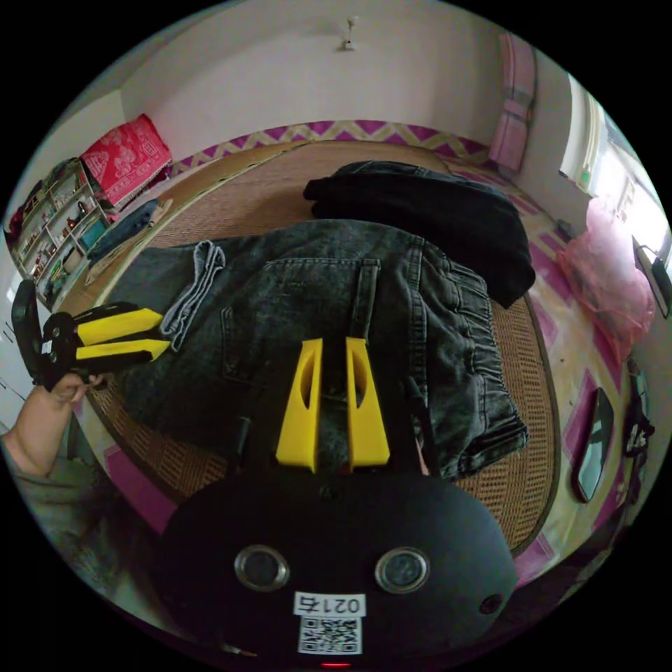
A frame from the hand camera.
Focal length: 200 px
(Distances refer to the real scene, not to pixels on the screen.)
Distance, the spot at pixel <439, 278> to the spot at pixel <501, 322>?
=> about 13.1 cm
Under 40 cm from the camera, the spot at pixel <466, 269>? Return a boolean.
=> true
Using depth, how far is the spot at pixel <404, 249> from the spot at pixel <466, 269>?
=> about 8.3 cm
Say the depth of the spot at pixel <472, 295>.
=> about 19.1 cm
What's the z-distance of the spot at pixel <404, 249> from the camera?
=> about 20.9 cm
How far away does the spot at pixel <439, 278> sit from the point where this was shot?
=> about 19.0 cm
